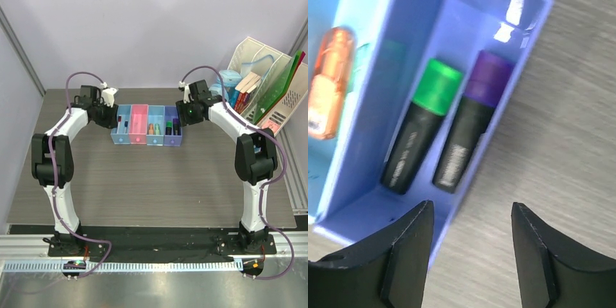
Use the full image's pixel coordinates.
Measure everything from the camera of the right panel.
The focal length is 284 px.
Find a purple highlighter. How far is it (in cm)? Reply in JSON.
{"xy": [472, 119], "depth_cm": 19.7}
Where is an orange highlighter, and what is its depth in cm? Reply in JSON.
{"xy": [329, 82], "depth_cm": 21.0}
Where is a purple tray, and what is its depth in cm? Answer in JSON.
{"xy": [360, 209], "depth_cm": 19.8}
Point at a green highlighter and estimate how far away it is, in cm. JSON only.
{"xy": [421, 126], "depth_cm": 20.4}
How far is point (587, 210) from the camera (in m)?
0.222
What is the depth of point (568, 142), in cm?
21.1
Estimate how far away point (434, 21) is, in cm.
20.1
